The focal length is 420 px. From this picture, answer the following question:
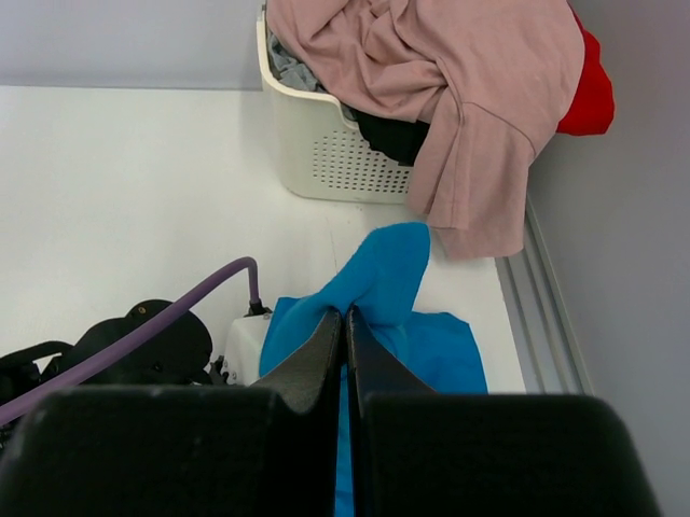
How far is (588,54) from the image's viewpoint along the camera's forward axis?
1.276 ft

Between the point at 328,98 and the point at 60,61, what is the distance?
0.486 m

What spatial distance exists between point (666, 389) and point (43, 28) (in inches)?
34.98

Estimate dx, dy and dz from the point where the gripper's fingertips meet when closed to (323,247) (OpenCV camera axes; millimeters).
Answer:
(-32, -35, 403)

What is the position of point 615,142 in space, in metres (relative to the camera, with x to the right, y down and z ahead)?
(0.307, -0.137, 0.483)

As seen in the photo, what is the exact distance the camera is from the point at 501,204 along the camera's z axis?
433 millimetres

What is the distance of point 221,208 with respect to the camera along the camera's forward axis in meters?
0.566

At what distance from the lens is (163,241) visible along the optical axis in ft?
1.759

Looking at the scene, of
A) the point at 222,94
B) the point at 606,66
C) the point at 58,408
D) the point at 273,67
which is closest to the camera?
the point at 58,408

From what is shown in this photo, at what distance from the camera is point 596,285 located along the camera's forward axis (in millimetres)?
520

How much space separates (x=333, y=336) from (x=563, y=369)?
50.7cm

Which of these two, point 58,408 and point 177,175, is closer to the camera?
point 58,408

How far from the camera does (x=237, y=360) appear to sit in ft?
1.080

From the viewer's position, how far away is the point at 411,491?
3.0 cm

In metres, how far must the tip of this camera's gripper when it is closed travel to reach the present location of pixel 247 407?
0.116

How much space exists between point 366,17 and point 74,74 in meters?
0.482

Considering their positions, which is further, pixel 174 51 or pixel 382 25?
pixel 174 51

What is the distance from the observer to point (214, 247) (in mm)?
539

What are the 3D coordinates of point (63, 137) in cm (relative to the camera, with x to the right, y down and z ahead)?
(-41.3, -17.9, 60.0)

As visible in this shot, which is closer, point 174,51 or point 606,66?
point 606,66

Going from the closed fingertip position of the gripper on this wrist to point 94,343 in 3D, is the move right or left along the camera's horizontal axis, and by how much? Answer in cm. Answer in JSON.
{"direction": "left", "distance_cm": 13.7}

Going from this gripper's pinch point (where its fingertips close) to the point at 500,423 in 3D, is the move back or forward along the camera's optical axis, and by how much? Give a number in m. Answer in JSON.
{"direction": "back", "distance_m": 0.117}

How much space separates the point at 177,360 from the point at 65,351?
73 millimetres

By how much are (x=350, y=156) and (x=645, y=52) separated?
0.330m

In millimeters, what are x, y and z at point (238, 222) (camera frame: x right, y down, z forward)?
(-147, -51, 559)

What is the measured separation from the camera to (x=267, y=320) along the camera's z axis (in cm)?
33.4

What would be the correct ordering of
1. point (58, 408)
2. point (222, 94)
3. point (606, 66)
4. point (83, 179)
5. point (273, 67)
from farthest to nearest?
point (222, 94)
point (83, 179)
point (606, 66)
point (273, 67)
point (58, 408)
